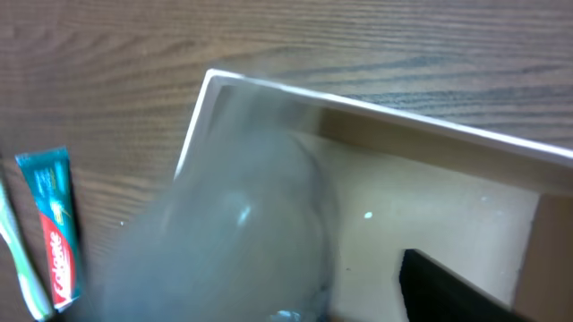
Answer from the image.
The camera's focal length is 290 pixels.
How far from the camera would you say the surface at 375,302 is? In meters, please. A rough figure will do. Digits only.
Answer: 0.19
How far from the camera would you say the surface at 86,284 is? In meters, please. A rough figure will do. Digits only.
Answer: 0.23
How far from the camera would you say the surface at 354,250 is? In meters, please. A rough figure will do. Digits only.
Answer: 0.20
How far from the camera would you say the surface at 29,117 is? In meters, please. A rough figure will do. Digits only.
Answer: 0.26
How far from the camera would you say the surface at 478,135 is? In meters, please. A rough figure will do. Digits only.
Answer: 0.10
